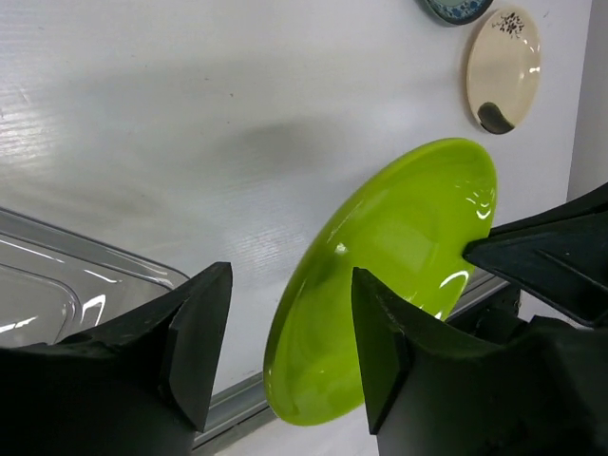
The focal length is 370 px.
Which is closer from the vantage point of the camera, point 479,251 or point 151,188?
point 479,251

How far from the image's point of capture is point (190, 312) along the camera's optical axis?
10.0 cm

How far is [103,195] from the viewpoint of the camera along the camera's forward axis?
0.283 metres

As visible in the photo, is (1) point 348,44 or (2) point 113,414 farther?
(1) point 348,44

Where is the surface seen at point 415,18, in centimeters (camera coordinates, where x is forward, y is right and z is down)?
(39.7, 12.0, -22.9)

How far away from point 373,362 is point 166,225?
0.255 metres

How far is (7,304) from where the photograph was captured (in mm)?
266

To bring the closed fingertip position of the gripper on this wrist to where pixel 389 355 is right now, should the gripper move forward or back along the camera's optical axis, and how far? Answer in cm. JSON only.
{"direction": "back", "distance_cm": 6.8}

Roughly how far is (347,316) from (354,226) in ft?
0.170

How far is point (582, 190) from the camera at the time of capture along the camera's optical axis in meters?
0.685

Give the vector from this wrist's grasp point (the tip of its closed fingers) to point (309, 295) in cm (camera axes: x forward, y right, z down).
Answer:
(0.3, 0.8, 1.0)

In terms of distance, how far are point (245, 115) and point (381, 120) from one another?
15.8 cm

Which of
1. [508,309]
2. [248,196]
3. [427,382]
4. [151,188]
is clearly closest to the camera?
[427,382]

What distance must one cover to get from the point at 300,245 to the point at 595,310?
0.249 metres

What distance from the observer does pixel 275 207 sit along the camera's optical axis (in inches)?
14.32

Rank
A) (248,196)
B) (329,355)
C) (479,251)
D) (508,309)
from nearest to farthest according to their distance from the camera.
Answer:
(329,355)
(479,251)
(248,196)
(508,309)

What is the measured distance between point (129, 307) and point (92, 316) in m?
0.028

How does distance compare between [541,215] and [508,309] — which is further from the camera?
[508,309]

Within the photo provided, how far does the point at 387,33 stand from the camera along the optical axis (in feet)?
1.255

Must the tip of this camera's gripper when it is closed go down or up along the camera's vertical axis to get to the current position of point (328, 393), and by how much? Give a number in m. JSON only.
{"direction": "down", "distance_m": 0.064}

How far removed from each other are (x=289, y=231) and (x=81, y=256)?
0.183 m

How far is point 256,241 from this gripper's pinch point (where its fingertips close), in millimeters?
216

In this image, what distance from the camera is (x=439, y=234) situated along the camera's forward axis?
203 millimetres

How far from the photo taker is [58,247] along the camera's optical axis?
274mm

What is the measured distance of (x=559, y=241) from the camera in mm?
201

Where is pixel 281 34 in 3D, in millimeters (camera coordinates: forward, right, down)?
(325, -20, -173)

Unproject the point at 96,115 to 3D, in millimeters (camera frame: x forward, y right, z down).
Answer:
(268, -150, -84)
